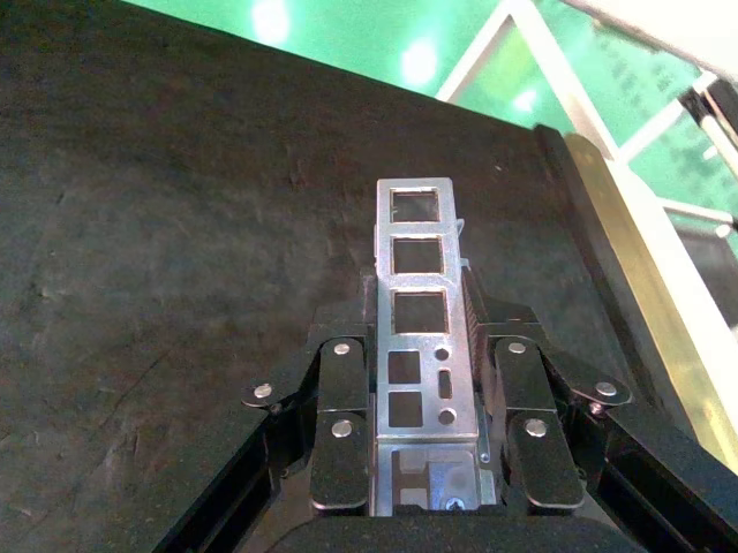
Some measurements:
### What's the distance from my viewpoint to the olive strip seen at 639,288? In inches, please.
12.5 in

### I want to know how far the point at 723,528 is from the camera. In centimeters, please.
7.4 cm

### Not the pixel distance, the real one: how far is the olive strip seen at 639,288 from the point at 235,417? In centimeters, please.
29.6 cm

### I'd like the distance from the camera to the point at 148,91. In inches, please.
9.2 in

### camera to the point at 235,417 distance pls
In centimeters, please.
10.2 cm

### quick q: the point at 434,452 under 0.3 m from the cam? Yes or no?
yes

